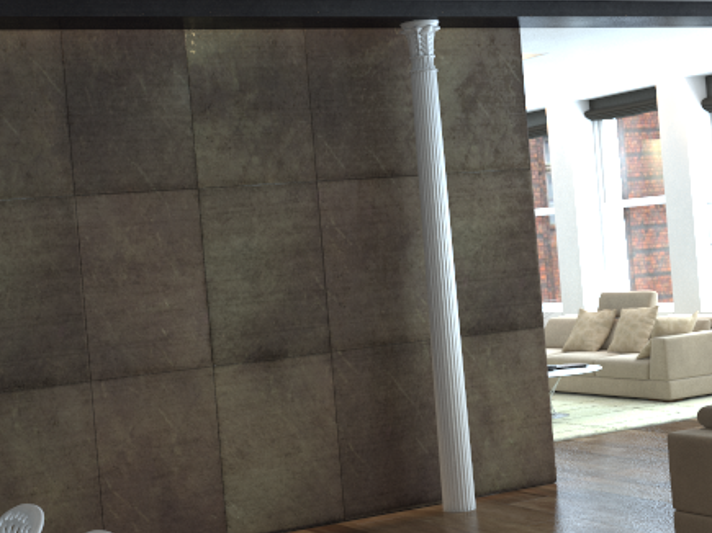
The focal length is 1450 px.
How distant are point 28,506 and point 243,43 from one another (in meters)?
4.03

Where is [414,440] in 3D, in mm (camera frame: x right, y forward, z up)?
(354, 8758, -1051)

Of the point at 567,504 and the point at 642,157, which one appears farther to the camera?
the point at 642,157

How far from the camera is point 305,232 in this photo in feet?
27.7

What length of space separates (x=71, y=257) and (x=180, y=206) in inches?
27.4

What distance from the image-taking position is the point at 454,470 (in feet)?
28.0

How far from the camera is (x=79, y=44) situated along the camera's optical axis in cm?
781

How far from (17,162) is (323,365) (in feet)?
6.99

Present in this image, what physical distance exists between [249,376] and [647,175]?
8.25m

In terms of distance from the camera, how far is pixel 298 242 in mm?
8422

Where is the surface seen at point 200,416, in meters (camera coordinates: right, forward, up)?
(-0.87, 8.09, -0.84)

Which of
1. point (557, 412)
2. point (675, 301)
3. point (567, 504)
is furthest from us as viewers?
point (675, 301)

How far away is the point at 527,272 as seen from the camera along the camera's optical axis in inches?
362

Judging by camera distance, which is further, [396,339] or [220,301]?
[396,339]

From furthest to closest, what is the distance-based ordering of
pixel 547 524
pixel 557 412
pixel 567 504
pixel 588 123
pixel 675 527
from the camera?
pixel 588 123
pixel 557 412
pixel 567 504
pixel 547 524
pixel 675 527

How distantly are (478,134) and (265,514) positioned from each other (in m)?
2.68

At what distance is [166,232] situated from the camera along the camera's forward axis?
8023 mm

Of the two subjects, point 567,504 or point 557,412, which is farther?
point 557,412

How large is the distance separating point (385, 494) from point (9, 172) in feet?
9.59

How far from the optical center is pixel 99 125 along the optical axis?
7.85 metres

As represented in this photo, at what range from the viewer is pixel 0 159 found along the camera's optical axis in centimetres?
759

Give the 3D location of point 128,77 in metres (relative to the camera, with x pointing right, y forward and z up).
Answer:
(-1.25, 7.94, 1.04)

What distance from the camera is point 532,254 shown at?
30.3ft
